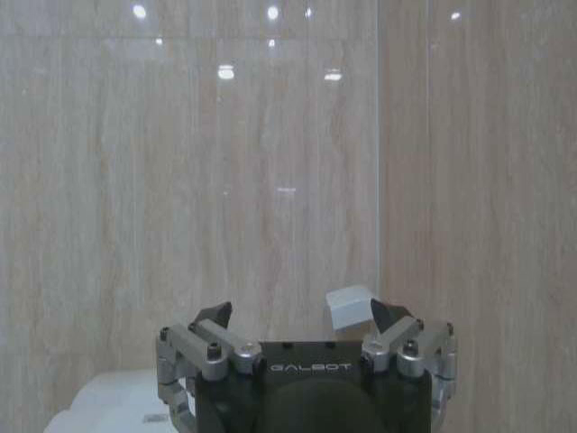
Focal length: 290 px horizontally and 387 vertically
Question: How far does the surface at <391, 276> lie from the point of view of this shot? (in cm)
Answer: 69.1 centimetres

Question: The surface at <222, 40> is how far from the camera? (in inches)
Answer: 29.1 inches

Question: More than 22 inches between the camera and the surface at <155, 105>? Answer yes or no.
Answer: yes

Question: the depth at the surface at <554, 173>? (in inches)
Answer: 11.5 inches

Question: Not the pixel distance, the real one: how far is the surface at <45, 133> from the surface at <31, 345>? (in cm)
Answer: 40.3 centimetres

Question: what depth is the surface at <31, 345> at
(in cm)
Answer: 72.6 centimetres

